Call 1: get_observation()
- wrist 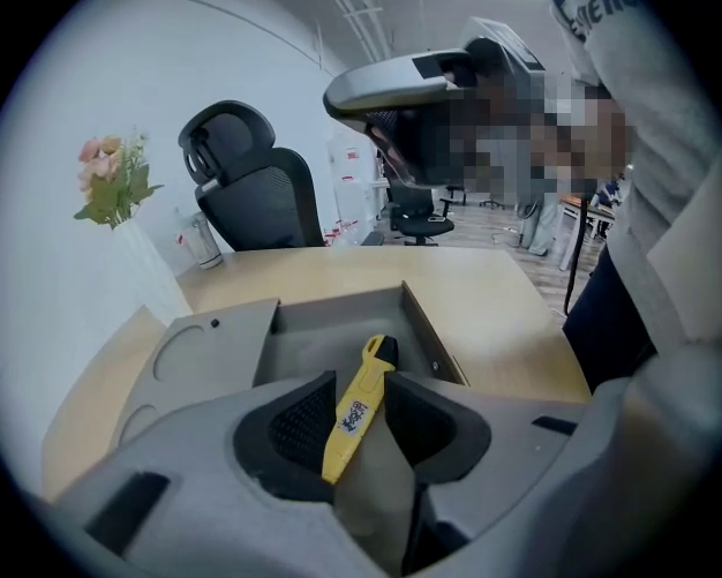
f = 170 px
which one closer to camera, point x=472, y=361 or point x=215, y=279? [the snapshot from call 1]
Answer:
Of point x=472, y=361 and point x=215, y=279, the shallower in depth is point x=472, y=361.
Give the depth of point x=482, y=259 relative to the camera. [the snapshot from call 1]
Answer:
From where the picture was taken, point x=482, y=259 is about 289 millimetres away.
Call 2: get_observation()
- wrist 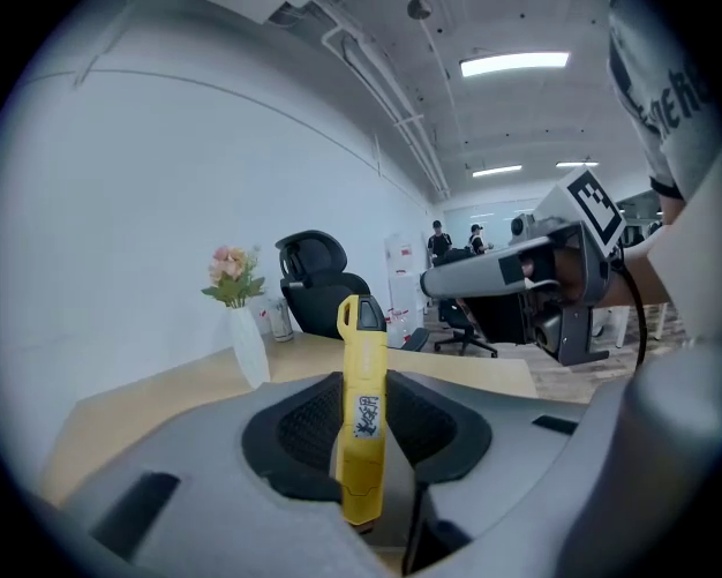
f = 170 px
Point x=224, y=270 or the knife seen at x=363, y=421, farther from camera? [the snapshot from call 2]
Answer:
Out of point x=224, y=270 and the knife seen at x=363, y=421, the one further from the camera is point x=224, y=270.
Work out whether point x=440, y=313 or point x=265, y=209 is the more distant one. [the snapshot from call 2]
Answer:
Of the two, point x=440, y=313 and point x=265, y=209, the farther is point x=440, y=313.
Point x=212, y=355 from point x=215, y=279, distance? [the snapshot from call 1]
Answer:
Taking depth into account, point x=212, y=355 and point x=215, y=279 are 354 millimetres apart.
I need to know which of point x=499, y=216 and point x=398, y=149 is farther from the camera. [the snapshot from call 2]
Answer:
Of point x=499, y=216 and point x=398, y=149, the one with the larger depth is point x=499, y=216.
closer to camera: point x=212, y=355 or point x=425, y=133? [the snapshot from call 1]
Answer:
Of point x=212, y=355 and point x=425, y=133, nearest the camera position is point x=425, y=133.
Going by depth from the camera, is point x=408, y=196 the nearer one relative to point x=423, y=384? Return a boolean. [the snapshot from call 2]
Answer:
false
